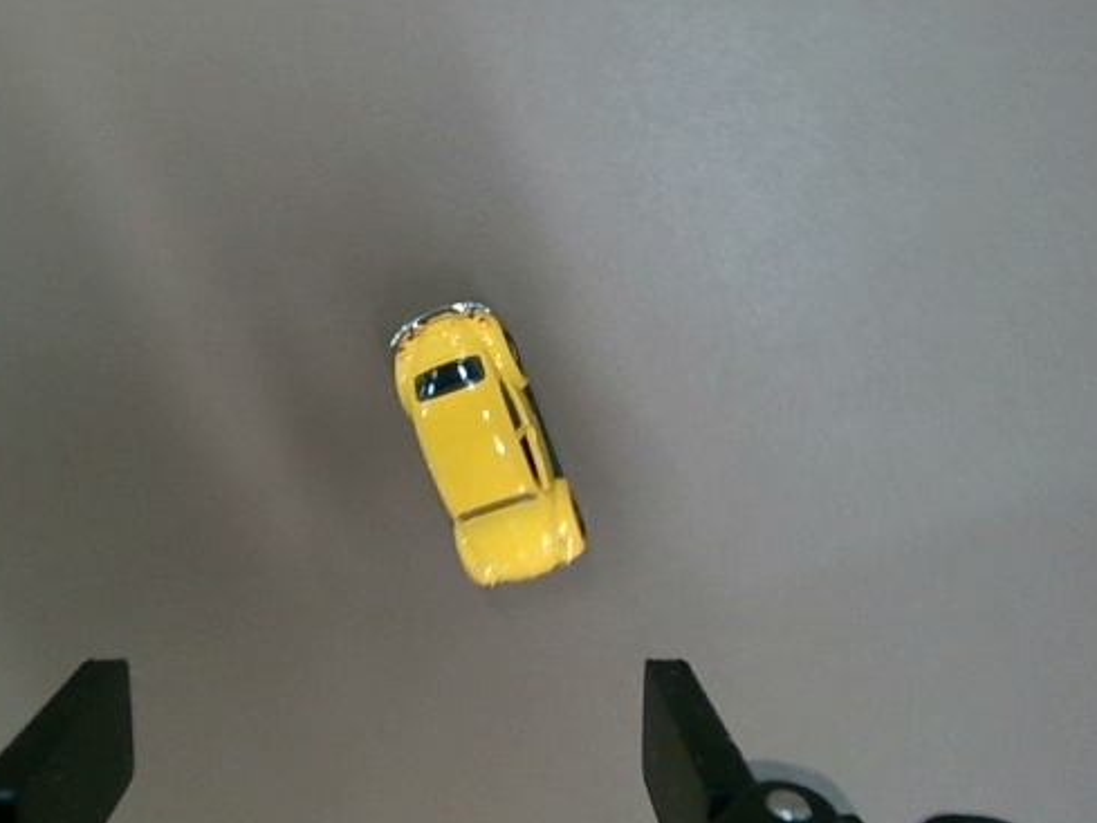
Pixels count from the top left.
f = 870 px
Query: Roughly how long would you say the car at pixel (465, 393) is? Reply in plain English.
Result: About 107mm.
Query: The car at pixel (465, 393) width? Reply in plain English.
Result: 46mm
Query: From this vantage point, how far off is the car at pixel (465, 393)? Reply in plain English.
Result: 307mm, roughly.
